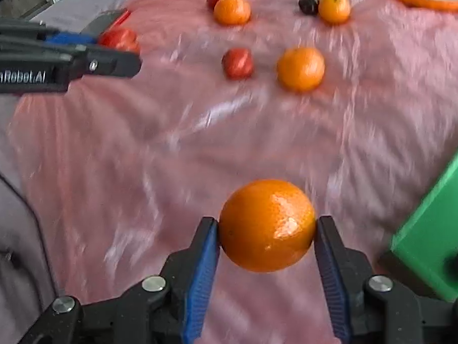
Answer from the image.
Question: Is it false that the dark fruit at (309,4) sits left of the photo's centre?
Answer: Yes

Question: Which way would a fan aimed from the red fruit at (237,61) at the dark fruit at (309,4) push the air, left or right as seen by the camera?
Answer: Right

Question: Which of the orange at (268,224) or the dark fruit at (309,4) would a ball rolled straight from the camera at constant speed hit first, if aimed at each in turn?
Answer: The orange

